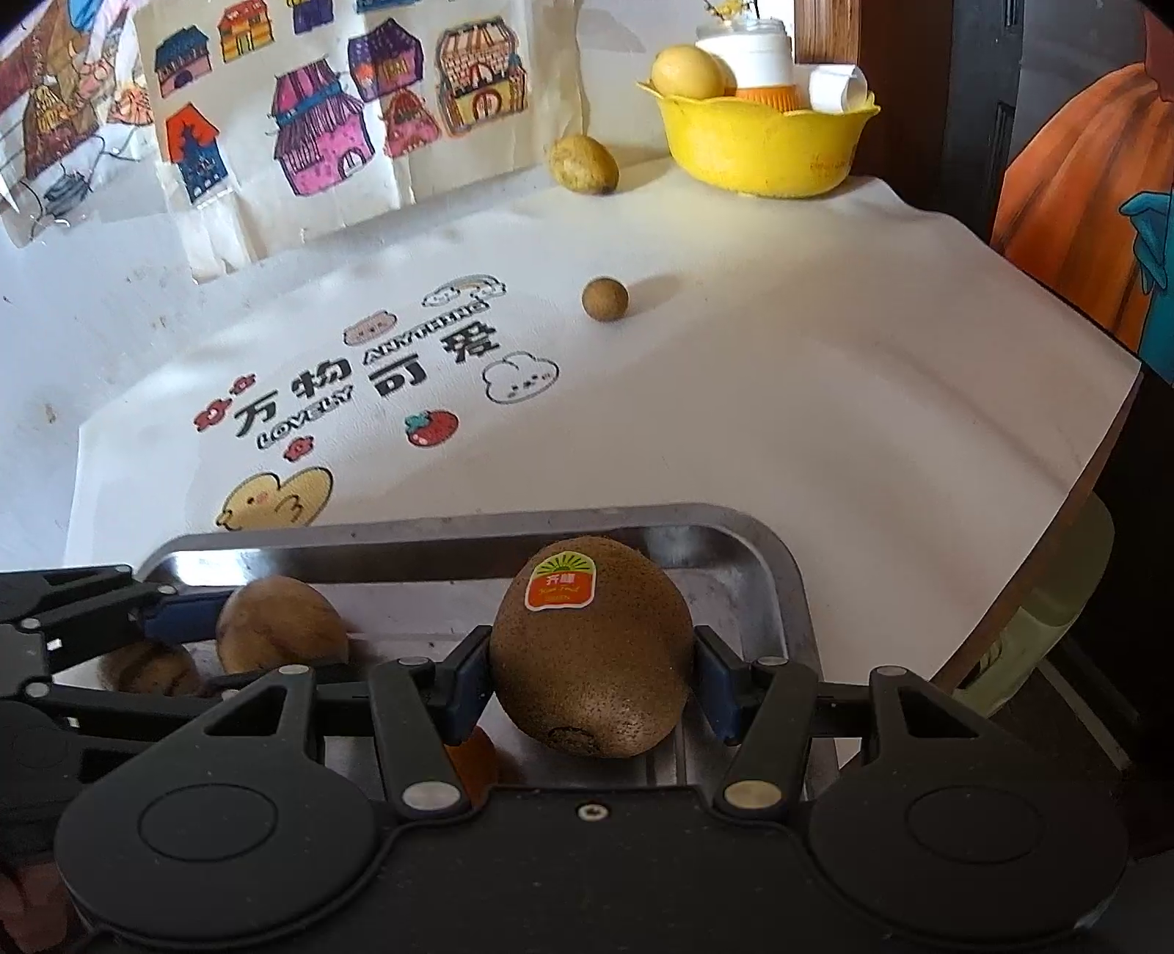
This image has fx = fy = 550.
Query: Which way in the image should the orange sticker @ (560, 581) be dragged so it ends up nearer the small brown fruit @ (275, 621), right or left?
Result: left
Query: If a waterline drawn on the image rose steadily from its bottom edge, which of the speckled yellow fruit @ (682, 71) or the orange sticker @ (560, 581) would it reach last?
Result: the speckled yellow fruit
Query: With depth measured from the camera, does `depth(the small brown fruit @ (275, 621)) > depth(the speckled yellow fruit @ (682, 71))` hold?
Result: no
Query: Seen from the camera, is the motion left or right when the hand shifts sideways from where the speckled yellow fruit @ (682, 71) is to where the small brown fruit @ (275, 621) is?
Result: left
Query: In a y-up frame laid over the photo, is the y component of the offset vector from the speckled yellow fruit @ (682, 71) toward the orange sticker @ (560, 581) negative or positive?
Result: negative
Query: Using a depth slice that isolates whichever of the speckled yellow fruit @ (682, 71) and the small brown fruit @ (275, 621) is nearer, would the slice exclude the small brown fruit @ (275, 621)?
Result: no
